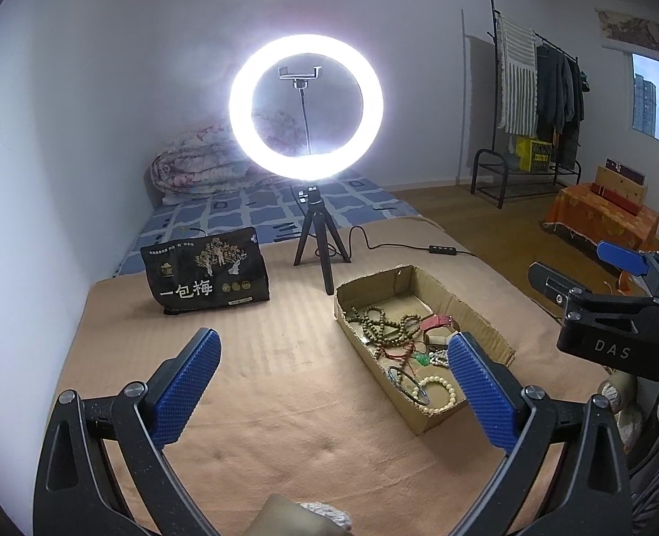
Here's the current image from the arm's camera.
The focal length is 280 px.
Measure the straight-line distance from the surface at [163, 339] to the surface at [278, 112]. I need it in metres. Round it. 1.08 m.
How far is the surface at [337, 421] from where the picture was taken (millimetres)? 321 mm.
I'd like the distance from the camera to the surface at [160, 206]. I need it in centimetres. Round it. 112 cm.
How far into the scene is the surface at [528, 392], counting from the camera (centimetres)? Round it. 7 cm.
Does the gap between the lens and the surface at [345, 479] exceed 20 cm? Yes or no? Yes.
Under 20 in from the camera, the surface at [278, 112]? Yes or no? No.
